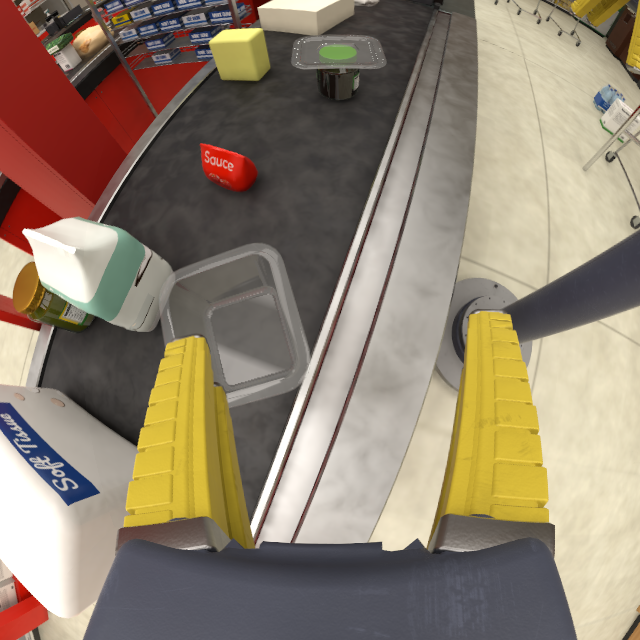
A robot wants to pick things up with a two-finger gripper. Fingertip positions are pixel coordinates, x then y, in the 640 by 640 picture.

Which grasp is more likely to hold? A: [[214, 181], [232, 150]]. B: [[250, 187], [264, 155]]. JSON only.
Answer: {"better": "A", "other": "slips"}

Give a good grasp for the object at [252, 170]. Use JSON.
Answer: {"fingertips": [[199, 176], [221, 146]]}

